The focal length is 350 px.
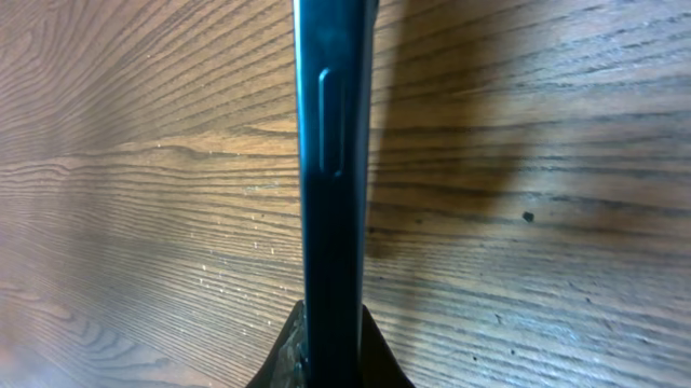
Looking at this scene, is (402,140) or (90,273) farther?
(90,273)

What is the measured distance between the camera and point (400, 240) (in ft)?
0.481

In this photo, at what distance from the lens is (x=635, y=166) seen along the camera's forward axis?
0.102 meters

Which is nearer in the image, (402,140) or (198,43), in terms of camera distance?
(402,140)

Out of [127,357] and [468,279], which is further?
[127,357]

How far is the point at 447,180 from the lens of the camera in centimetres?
13.3

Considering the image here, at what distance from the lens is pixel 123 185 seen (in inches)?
10.71

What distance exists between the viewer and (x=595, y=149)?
106 mm

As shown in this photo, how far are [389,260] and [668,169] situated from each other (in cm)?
9.6

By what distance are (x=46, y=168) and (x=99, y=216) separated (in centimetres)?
11.8

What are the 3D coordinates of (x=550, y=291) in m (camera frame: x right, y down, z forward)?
(0.071, 0.034, 0.118)

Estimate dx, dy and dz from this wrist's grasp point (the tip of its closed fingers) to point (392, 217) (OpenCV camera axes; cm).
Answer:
(2.1, -2.5, 5.2)

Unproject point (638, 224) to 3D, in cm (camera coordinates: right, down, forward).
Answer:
(8.8, 1.0, 10.3)

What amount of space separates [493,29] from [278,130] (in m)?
0.105

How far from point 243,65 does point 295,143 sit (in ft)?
0.180

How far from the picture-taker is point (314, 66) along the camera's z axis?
0.046 m

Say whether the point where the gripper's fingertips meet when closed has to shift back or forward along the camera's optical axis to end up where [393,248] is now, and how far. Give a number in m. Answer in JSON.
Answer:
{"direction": "forward", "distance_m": 0.054}

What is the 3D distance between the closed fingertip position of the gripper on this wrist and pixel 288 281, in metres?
0.096

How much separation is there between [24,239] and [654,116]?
591mm

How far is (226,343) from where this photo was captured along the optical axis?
22.4 centimetres

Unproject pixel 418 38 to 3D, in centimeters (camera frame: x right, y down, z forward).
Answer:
(2.9, -5.8, 13.2)

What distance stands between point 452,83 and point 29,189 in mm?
481

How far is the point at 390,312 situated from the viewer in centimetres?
15.3

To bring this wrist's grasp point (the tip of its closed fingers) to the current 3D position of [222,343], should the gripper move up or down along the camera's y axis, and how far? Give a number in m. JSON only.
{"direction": "down", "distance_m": 0.063}

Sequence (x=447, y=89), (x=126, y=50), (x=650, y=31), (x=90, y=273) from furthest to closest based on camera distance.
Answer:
(x=90, y=273) → (x=126, y=50) → (x=447, y=89) → (x=650, y=31)

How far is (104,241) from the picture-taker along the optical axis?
30.5 cm

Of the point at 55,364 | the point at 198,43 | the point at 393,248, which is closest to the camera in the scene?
the point at 393,248
